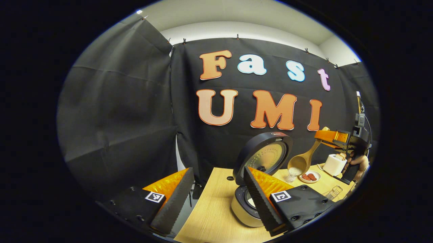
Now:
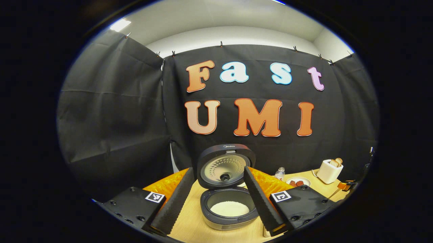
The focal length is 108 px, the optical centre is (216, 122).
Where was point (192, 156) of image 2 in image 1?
[199, 150]
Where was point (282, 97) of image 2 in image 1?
[296, 92]
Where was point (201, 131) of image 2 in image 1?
[214, 121]
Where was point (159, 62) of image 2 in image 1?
[169, 48]
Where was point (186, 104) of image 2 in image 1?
[198, 92]
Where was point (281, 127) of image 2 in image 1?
[295, 121]
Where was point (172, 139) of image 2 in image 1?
[179, 131]
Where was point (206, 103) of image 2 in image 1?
[222, 92]
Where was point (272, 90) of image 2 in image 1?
[288, 85]
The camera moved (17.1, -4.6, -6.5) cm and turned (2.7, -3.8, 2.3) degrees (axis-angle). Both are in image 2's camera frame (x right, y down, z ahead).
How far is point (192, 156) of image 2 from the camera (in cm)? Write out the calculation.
Match in image 1: (199, 150)
Lens distortion: too large to triangulate
Depth by eye ≈ 106.4 cm
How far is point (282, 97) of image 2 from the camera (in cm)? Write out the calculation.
Match in image 1: (296, 92)
Lens distortion: too large to triangulate
Depth by eye ≈ 70.6 cm
